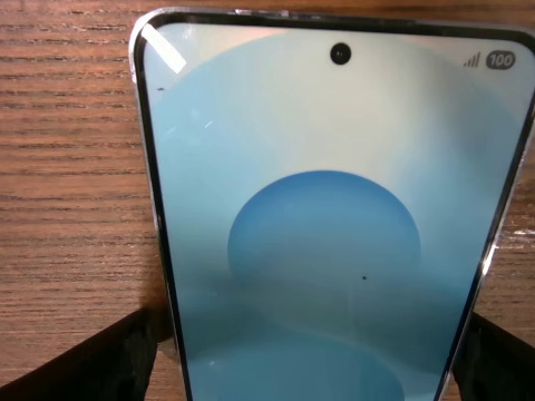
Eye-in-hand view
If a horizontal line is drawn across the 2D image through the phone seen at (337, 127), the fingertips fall below it.
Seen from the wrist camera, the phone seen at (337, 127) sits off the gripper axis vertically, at 2 inches up.
